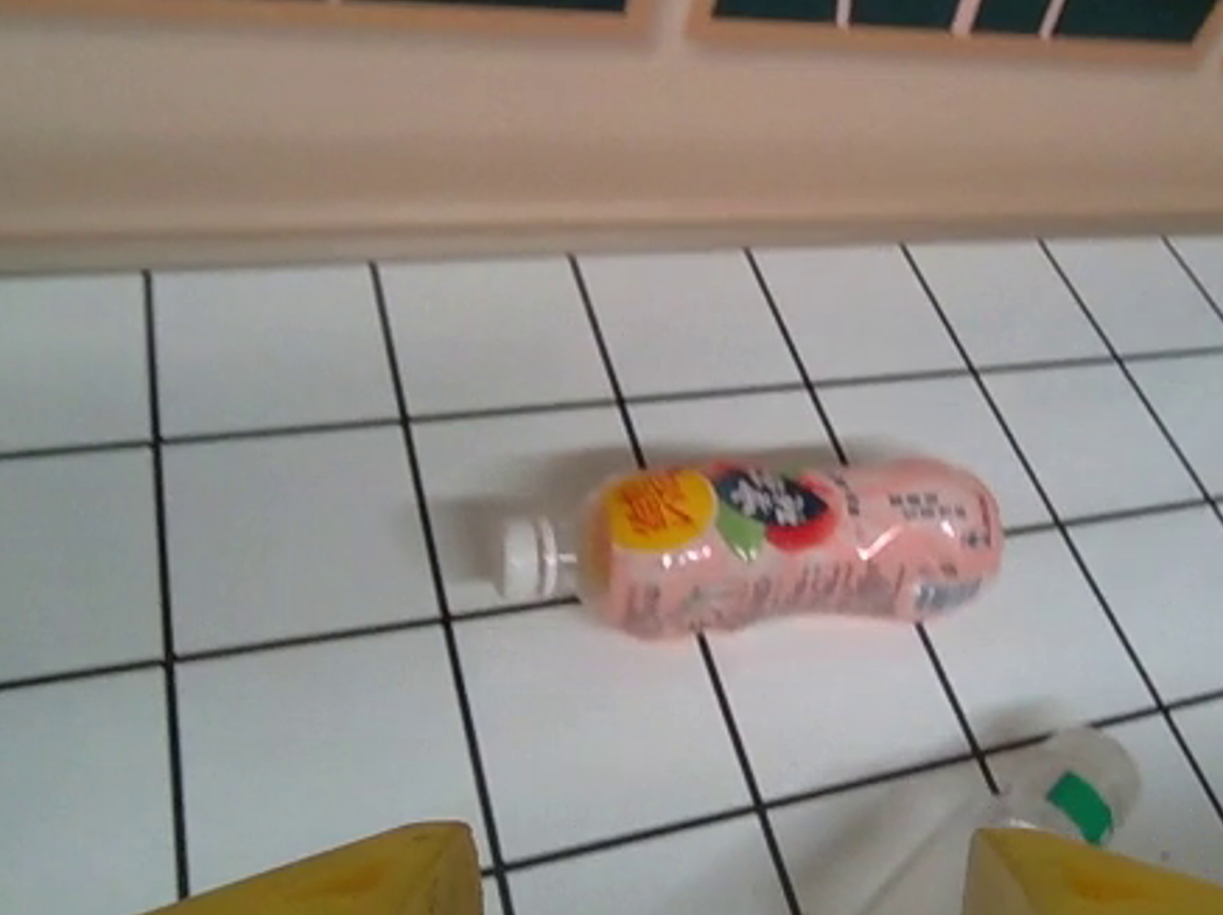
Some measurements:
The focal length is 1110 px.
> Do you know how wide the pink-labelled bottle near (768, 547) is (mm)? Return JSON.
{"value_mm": 63}
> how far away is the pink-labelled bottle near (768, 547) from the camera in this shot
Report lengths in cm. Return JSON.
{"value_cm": 41.8}
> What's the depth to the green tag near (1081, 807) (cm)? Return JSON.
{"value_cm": 40.1}
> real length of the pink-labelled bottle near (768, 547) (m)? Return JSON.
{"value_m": 0.203}
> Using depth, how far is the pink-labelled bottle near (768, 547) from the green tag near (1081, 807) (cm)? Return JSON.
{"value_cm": 14.8}
